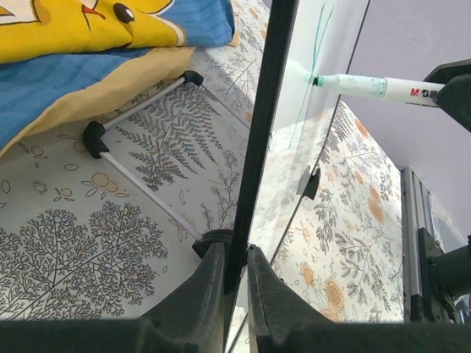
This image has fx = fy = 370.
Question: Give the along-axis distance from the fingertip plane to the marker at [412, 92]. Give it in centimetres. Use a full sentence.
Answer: Counting only the direction the gripper points, the marker at [412, 92] is ahead of the jaw tips by 5.7 cm.

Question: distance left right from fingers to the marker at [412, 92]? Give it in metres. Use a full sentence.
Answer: To line the gripper up with the marker at [412, 92], it needs to move 0.075 m to the right.

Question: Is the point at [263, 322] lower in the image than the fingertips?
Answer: Yes.

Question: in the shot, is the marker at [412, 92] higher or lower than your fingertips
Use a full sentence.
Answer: The marker at [412, 92] is higher in the shot.

